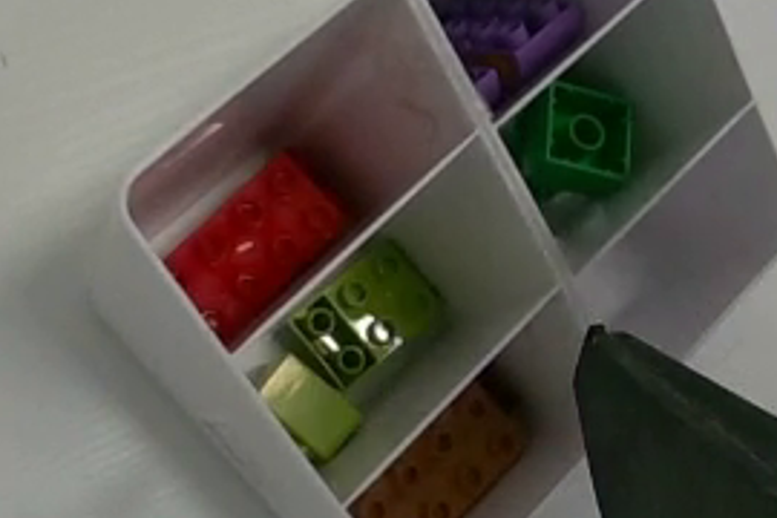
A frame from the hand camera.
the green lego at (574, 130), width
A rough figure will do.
About 4 centimetres
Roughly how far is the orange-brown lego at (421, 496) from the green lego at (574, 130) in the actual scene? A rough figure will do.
About 14 centimetres
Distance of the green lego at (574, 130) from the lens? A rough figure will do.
About 40 centimetres
